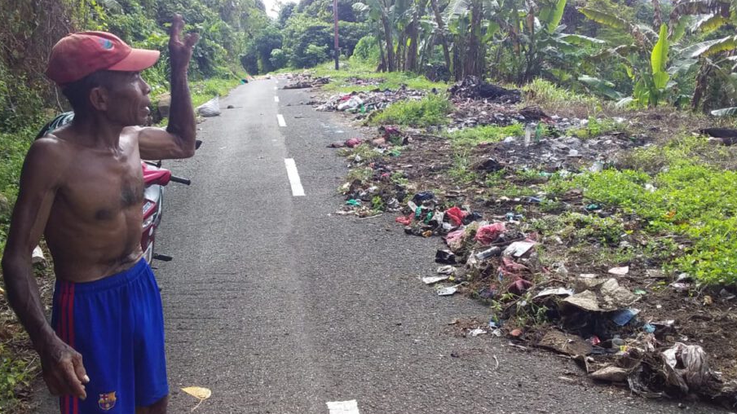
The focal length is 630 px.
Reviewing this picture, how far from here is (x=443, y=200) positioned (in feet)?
24.7

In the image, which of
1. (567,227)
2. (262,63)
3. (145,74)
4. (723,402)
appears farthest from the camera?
(262,63)

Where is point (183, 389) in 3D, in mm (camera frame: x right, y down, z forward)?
(-1067, 1053, 3627)

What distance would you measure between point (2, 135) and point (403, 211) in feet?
22.3

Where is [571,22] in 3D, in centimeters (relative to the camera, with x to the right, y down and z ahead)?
(924, -842, 2845)

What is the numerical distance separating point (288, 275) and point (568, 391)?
264cm

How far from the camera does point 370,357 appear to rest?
13.1ft

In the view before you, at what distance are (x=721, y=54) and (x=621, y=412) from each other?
50.8ft

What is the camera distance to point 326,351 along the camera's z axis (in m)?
4.07

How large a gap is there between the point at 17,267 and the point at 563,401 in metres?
2.79

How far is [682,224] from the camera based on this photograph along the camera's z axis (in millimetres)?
6048

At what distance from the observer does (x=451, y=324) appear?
4463 mm

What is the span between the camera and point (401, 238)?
6491mm

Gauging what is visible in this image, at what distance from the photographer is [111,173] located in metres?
2.27

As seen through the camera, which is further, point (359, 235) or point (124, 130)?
point (359, 235)

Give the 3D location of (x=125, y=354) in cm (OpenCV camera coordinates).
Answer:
(-90, 55, 233)

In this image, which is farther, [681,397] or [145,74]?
[145,74]

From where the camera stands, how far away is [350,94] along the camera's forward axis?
19.7m

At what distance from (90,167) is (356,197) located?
230 inches

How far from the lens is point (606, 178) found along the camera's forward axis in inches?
311

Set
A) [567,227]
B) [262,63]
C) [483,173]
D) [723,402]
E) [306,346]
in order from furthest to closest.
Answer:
[262,63] → [483,173] → [567,227] → [306,346] → [723,402]

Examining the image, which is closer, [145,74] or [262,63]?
[145,74]

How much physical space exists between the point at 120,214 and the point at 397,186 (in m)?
6.03
